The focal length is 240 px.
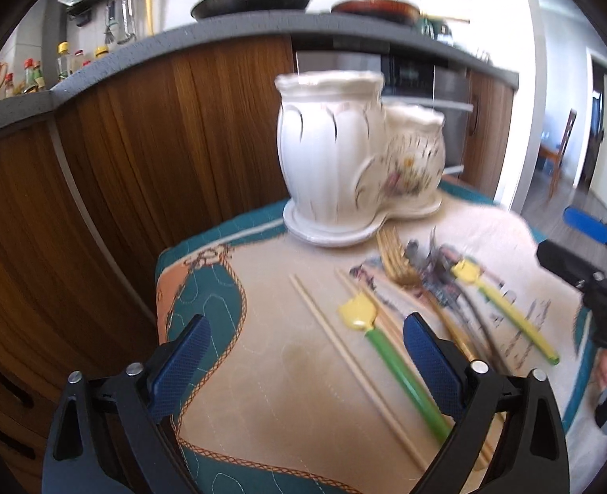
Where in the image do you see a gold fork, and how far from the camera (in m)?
(394,260), 0.205 m

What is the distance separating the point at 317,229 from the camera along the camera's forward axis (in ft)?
0.704

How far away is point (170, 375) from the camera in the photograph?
67 millimetres

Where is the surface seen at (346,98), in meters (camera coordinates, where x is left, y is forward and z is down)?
(-0.029, 0.139, -0.098)

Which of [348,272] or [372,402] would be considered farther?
[348,272]

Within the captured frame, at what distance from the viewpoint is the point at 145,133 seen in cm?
32.6

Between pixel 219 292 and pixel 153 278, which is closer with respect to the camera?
pixel 219 292

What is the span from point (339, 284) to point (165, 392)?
15.5 cm

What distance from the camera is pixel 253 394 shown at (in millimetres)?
129

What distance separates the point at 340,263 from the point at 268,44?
0.398m

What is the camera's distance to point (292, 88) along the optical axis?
142 millimetres

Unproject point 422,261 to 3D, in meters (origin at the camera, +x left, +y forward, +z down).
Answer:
(-0.109, 0.205, 0.013)

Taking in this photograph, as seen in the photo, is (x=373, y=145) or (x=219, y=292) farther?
(x=219, y=292)

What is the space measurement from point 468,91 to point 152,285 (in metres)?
1.067

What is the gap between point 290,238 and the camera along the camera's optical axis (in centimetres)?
24.3

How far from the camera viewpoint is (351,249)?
0.737 feet

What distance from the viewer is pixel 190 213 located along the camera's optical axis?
45.2 centimetres

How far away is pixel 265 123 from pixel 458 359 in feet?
1.490
